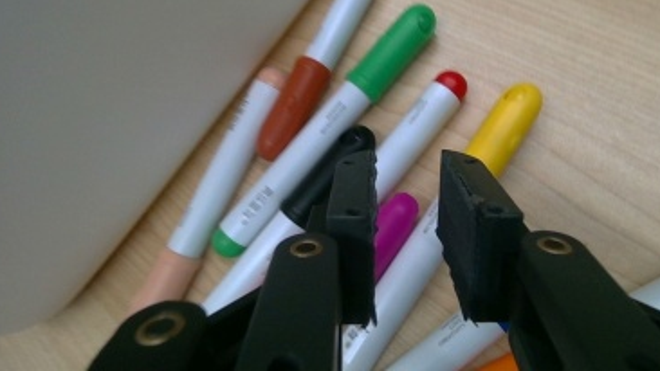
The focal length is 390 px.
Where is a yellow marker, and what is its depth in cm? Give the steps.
Position in the image: (504, 125)
Opposite edges: (490, 114), (524, 137)
Size in pixels = √((524 - 490)² + (137 - 114)²) = 41 px
True size ≈ 1.5 cm
Depth = focal length × true size / size in pixels = 390 × 1.5 / 41 = 14.3 cm
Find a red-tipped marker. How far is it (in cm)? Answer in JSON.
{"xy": [421, 125], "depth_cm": 15.4}
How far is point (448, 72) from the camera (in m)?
0.158
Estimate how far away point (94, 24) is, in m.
0.107
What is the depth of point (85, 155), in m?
0.128
